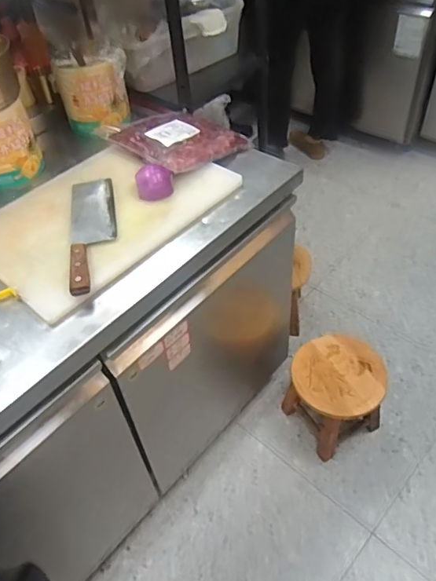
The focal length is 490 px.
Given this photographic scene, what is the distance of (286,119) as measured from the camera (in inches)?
88.72

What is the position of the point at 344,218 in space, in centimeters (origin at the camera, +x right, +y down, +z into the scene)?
(56.0, -32.0, 218.2)

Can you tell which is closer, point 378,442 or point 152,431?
point 152,431

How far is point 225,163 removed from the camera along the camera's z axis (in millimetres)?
1049

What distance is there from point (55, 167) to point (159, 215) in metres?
0.417

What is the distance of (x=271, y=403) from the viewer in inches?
60.82

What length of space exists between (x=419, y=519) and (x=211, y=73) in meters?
1.297

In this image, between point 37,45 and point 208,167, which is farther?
point 37,45

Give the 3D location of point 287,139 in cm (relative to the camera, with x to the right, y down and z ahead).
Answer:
(34.0, -73.8, 237.5)

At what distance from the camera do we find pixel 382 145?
240.7 centimetres

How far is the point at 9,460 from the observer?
75.1 cm

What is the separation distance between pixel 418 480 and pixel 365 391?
31.6cm

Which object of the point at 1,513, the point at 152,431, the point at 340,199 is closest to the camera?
the point at 1,513

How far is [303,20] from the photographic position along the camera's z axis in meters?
1.923

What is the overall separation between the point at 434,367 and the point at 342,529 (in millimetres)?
612

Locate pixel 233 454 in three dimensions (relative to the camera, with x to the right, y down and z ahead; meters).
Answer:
(0.045, 0.480, 1.457)

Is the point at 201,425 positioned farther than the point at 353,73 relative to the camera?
No

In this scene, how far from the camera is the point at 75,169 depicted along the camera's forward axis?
1.049m

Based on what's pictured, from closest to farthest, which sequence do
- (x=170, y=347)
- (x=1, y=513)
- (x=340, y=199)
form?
(x=1, y=513)
(x=170, y=347)
(x=340, y=199)

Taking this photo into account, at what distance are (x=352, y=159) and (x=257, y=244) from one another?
61.33 inches

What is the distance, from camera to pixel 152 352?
90.9 cm

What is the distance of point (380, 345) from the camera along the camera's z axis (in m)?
1.679

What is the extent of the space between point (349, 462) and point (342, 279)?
0.723m
